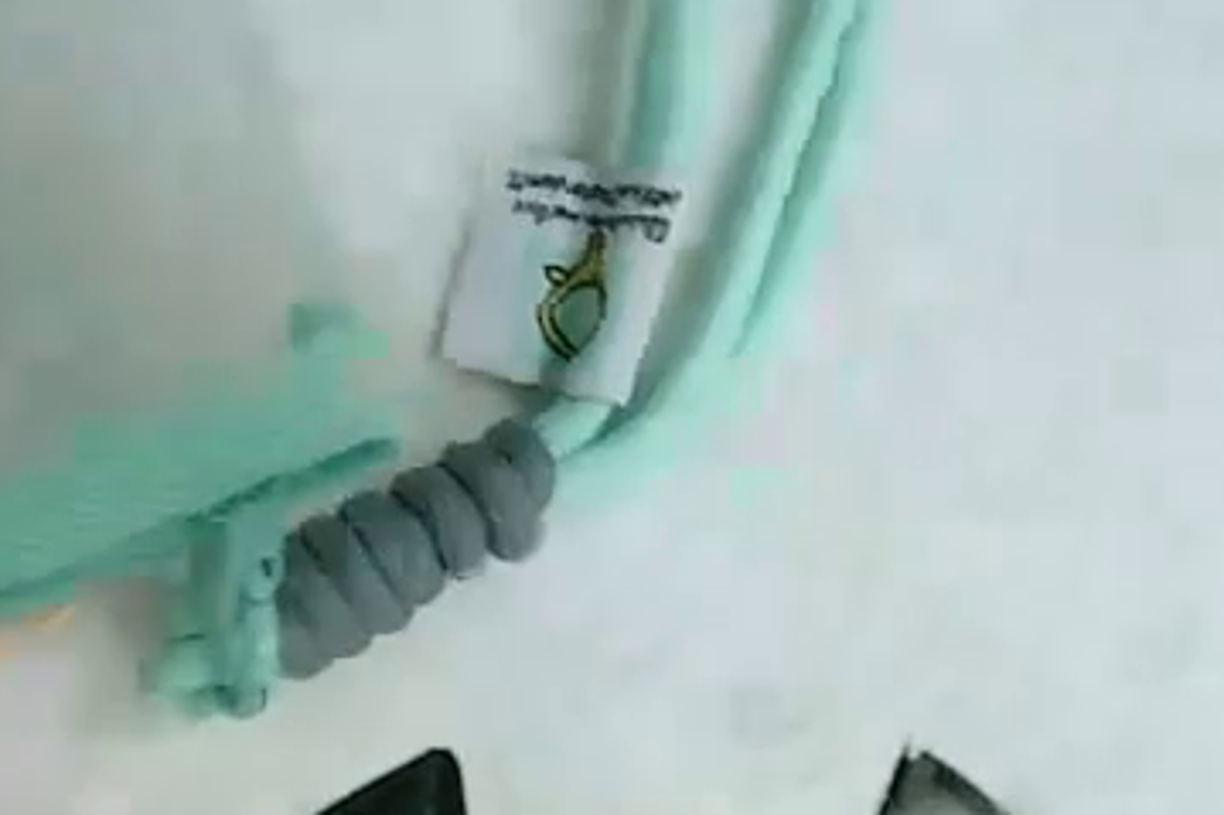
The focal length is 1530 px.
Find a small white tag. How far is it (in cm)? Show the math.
Location: (571, 247)
Edges: (534, 383), (591, 169)
Size in the image = √((591 − 534)² + (383 − 169)²) = 221 px
Physical size ≈ 3.1 cm
Depth = focal length × physical size / size in the image = 1530 × 3.1 / 221 = 21.5 cm
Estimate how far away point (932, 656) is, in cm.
22.3
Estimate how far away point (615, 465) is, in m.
0.217
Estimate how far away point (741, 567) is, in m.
0.219
